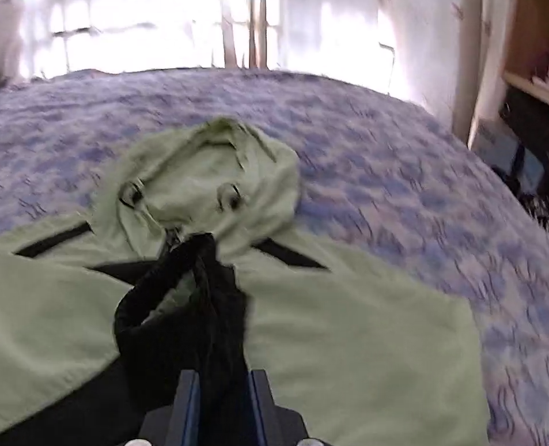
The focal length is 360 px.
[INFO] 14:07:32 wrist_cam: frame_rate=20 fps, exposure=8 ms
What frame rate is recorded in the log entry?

The recorded frame rate is 20 fps.

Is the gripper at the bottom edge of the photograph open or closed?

The gripper is open.

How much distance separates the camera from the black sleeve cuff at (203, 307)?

265 millimeters

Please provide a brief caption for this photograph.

Pale green and black garment on a bed

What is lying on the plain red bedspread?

The bedspread is patterned in purple and blue, not plain red; a garment lies on it.

